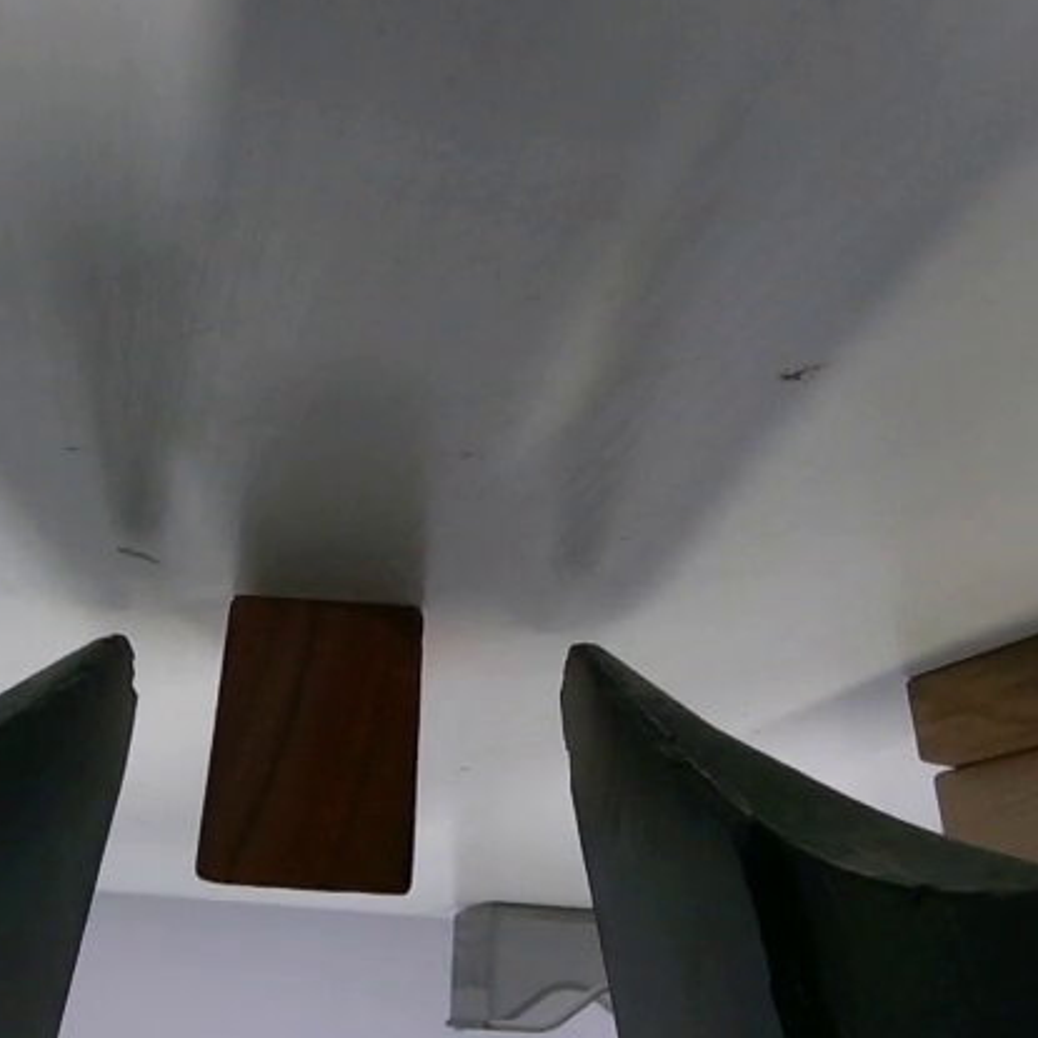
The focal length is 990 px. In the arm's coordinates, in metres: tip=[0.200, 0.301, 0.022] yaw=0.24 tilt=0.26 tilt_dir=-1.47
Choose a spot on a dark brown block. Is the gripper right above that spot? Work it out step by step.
Dark brown block: pixel (318, 709)
Going straight down, the gripper lands at: (345, 657)
Error right in the image ≈ -0.003 m
Error up in the image ≈ 0.003 m
Image right, in the arm's axes = (cos(yaw), sin(yaw)) = (cos(0.24), sin(0.24)) = (0.971, 0.238)
Image up, in the arm's axes = (-sin(yaw), cos(yaw)) = (-0.238, 0.971)
Move = error right × image right + error up × image up = -0.003 × (0.971, 0.238) + 0.003 × (-0.238, 0.971) = (-0.004, 0.002) m
Target = tip + move = (0.200, 0.301) + (-0.004, 0.002) = (0.196, 0.303) m
Length of the move = √((-0.004)² + 0.002²) = 0.004 m
Lined up (within 0.02 m)? 0.004 < 0.02, so yes
